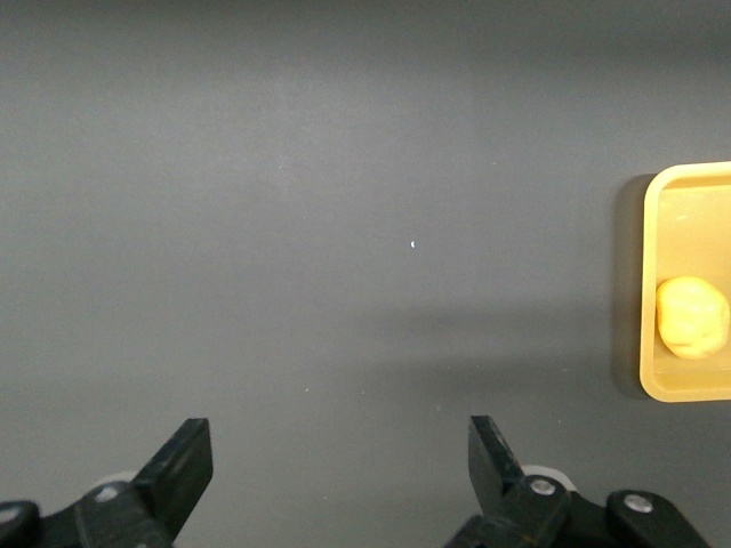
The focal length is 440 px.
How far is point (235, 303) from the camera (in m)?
0.52
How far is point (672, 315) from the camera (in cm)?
48.1
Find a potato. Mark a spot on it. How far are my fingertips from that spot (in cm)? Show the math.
Where the fingertips would meet: at (341, 446), depth ≈ 16.4 cm
Potato: at (692, 316), depth ≈ 47.2 cm
Forward = object depth − fingertip depth = 47.2 − 16.4 = 30.8 cm
Right of the fingertips ≈ 35.8 cm
Down from the fingertips ≈ -2.1 cm
Distance = √(forward² + right² + down²) = √(30.8² + 35.8² + (-2.1)²) = 47.3 cm
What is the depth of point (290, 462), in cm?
55.0
